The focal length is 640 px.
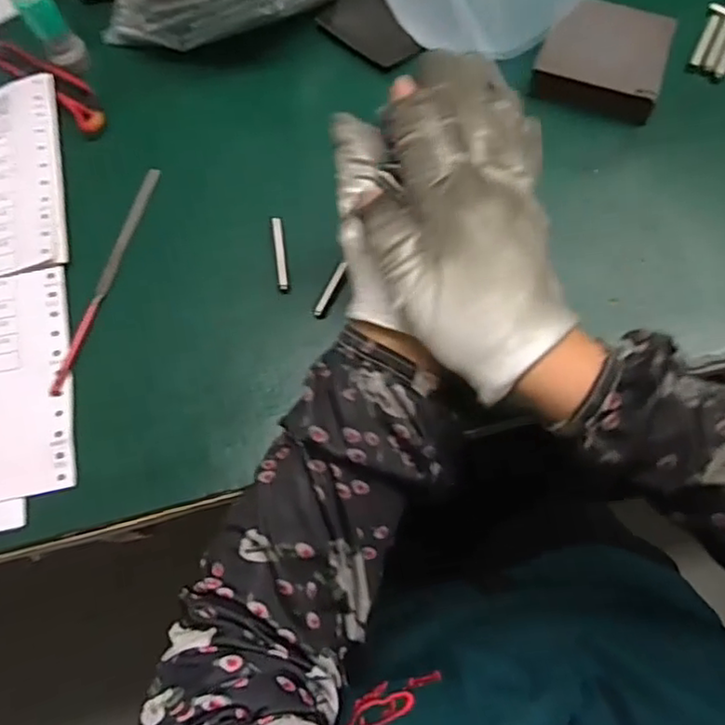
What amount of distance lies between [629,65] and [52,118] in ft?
1.25

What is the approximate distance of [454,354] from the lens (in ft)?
0.90

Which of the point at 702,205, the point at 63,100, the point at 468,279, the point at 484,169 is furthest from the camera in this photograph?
the point at 63,100

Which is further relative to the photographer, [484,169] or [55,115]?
[55,115]

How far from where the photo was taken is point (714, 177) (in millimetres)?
398

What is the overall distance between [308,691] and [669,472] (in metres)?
0.18

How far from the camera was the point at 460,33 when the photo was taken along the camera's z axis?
0.44 metres

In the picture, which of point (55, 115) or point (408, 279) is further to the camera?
point (55, 115)

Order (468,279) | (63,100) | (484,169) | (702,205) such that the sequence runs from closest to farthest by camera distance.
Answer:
(468,279) < (484,169) < (702,205) < (63,100)

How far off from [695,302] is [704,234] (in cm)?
4.7

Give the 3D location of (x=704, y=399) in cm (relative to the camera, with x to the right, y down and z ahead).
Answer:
(14.8, 1.6, 26.4)

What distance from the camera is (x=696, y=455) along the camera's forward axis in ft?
0.84

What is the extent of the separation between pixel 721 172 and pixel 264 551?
1.191ft

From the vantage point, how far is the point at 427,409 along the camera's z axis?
1.022 feet

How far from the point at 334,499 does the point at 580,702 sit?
13.4cm

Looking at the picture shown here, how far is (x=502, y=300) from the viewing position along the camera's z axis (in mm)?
267

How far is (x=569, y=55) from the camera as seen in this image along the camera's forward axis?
0.41 m

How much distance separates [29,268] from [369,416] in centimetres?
24.8

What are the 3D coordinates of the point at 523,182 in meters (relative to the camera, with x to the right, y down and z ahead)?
(0.080, -0.088, 0.308)

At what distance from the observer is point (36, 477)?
0.37 metres

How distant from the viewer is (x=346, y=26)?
457 mm

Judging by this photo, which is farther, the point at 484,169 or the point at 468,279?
the point at 484,169

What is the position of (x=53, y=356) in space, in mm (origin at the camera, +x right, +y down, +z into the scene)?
(-183, -3, 398)
